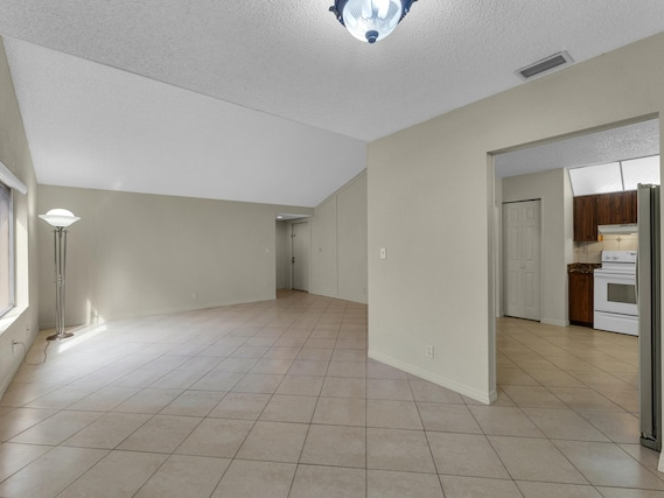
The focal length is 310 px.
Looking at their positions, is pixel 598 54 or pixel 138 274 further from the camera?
pixel 138 274

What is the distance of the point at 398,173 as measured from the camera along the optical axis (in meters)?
3.22

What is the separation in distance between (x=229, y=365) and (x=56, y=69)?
326cm

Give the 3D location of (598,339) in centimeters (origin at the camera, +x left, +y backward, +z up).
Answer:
(-353, -414, -121)

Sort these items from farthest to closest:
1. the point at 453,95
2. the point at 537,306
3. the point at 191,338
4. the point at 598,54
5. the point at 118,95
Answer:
1. the point at 537,306
2. the point at 191,338
3. the point at 118,95
4. the point at 453,95
5. the point at 598,54

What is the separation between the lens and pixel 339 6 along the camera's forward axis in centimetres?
131

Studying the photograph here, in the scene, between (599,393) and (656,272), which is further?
(599,393)

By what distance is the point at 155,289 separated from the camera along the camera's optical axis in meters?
5.87

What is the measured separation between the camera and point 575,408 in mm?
2439

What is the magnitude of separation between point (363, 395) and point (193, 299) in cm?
479

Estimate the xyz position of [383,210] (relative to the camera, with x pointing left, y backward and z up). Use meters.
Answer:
(-0.56, -3.39, 0.42)

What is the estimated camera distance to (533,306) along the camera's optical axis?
5.20 m

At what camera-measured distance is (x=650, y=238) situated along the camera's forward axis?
77.8 inches

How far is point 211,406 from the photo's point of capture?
8.30 feet

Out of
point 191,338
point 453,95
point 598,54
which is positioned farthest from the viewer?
point 191,338

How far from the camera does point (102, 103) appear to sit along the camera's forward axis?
3.34 metres

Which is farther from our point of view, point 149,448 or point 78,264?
point 78,264

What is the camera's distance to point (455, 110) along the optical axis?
106 inches

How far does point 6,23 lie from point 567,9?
9.44ft

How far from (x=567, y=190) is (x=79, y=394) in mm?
6718

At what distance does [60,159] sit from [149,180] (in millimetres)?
1192

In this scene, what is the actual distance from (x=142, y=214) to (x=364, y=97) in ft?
16.3

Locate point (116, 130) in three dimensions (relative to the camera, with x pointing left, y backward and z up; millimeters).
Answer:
(2651, -3838, 1462)
